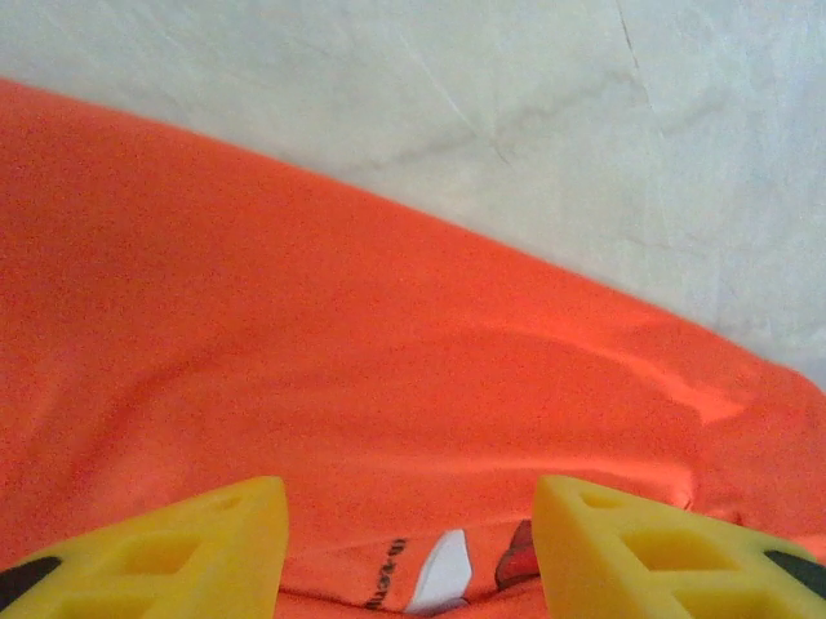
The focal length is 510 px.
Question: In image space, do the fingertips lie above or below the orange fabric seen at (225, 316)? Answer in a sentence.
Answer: In the photo, the fingertips are below the orange fabric seen at (225, 316).

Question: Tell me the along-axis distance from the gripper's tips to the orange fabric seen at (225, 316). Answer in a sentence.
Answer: Looking down the gripper's axis, the fingertips are behind the orange fabric seen at (225, 316) by 4.9 centimetres.

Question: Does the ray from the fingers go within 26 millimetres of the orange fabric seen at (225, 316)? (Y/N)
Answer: N

